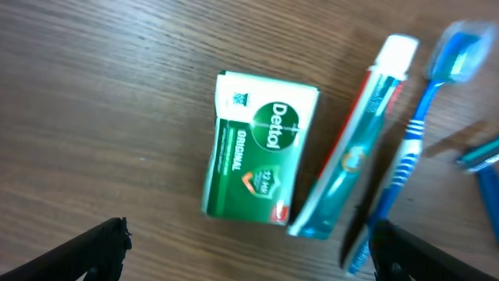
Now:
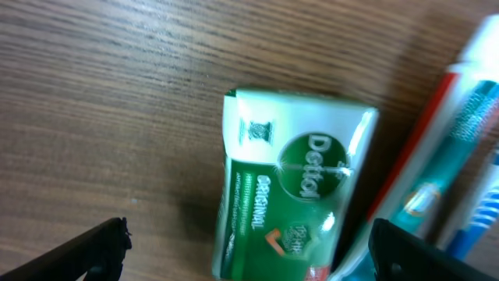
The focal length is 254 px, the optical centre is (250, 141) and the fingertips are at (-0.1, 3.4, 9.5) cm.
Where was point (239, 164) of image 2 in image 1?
[225, 121]
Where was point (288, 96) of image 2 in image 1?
[260, 77]
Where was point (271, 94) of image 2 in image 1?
[249, 75]
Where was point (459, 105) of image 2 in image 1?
[374, 91]
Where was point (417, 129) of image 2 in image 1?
[350, 109]
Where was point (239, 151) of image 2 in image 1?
[226, 112]
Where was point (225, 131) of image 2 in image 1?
[217, 98]
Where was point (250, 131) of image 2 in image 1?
[234, 98]
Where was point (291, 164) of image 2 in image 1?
[261, 123]
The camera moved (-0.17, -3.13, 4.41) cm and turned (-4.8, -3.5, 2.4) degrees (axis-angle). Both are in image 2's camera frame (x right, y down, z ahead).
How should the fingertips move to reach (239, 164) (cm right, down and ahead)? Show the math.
In image 1: (225, 121)
Lens distortion: small
Corrected for the turn = (225, 121) rotated by (4.8, 3.5, -2.4) degrees = (239, 100)
Disparity in y = 100 - 164 = -64 px
Pixels from centre = 100 - 141 = -41 px
Depth = (focal length · move down - pixels from centre · move ahead) / disparity = (254 · (-3.13) - (-41) · 4.41) / (-64) = (-795.02 - (-180.81)) / (-64) = -614.21 / (-64) = 9.6 cm
Right of the camera = (x - centre x) · depth / focal length = (239 - 250) · 9.6 / 254 = -0.4 cm
Down from the camera = (y - centre y) · depth / focal length = (164 - 141) · 9.6 / 254 = 0.9 cm
Offset = (right, down, depth) - fingertips = (-0.4, 0.9, 9.6) - (-0.1, 3.4, 9.5) = (-0.3, -2.5, 0.1) cm
Between the fingers? no
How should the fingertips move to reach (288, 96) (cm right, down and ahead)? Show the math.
In image 1: (260, 77)
Lens distortion: small
Corrected for the turn = (260, 77) rotated by (4.8, 3.5, -2.4) degrees = (273, 53)
Disparity in y = 53 - 96 = -43 px
Pixels from centre = 53 - 141 = -88 px
Depth = (focal length · move down - pixels from centre · move ahead) / disparity = (254 · (-3.13) - (-88) · 4.41) / (-43) = (-795.02 - (-388.08)) / (-43) = -406.94 / (-43) = 9.5 cm
Right of the camera = (x - centre x) · depth / focal length = (288 - 250) · 9.5 / 254 = 1.4 cm
Down from the camera = (y - centre y) · depth / focal length = (96 - 141) · 9.5 / 254 = -1.7 cm
Offset = (right, down, depth) - fingertips = (1.4, -1.7, 9.5) - (-0.1, 3.4, 9.5) = (1.5, -5.1, 0.0) cm
Between the fingers? no
